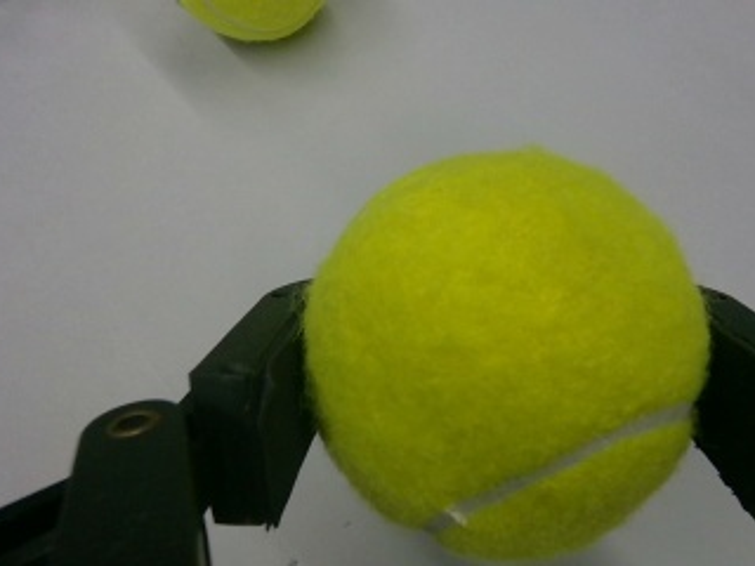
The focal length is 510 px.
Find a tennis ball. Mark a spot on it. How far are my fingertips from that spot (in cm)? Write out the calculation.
Where the fingertips would meet: pixel (489, 321), depth ~ 11.2 cm
Tennis ball: pixel (508, 319), depth ~ 6.8 cm
Ahead = object depth - fingertip depth = 6.8 - 11.2 = -4.4 cm
Right of the fingertips ~ -0.1 cm
Down from the fingertips ~ -0.4 cm
Distance = sqrt(ahead**2 + right**2 + down**2) = sqrt((-4.4)**2 + (-0.1)**2 + (-0.4)**2) = 4.4 cm
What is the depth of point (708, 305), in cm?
9.2
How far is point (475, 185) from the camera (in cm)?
7.7
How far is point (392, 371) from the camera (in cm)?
7.1
